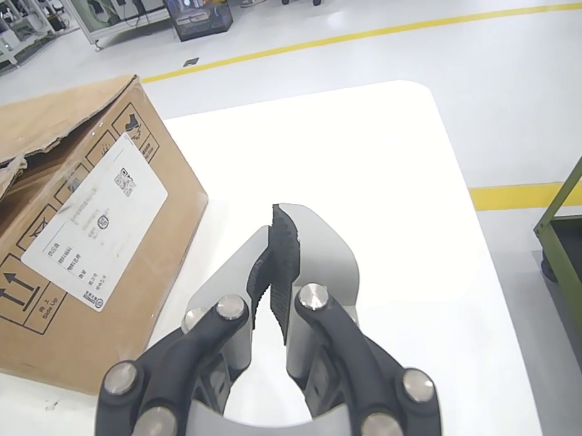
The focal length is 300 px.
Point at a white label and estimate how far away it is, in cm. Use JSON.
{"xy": [85, 247], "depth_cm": 21.8}
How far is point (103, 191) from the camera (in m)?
0.230
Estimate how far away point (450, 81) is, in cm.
140.0
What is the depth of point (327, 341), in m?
0.076
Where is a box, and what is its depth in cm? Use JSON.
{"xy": [40, 226], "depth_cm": 18.8}
